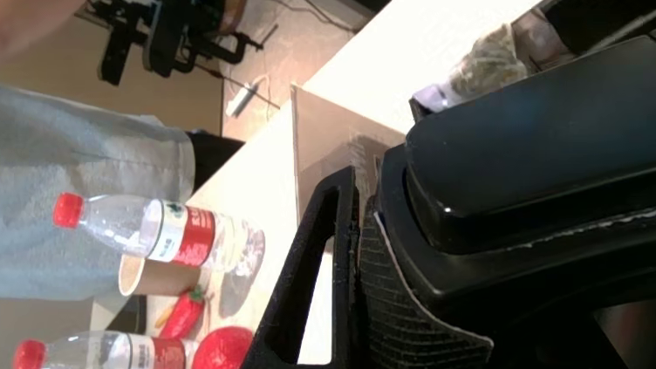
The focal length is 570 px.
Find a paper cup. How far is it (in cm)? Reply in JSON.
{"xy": [148, 277], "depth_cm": 67.5}
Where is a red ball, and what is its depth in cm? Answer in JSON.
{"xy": [218, 358], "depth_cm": 52.8}
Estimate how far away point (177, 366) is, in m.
0.578
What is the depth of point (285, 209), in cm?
62.4
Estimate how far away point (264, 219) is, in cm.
65.4
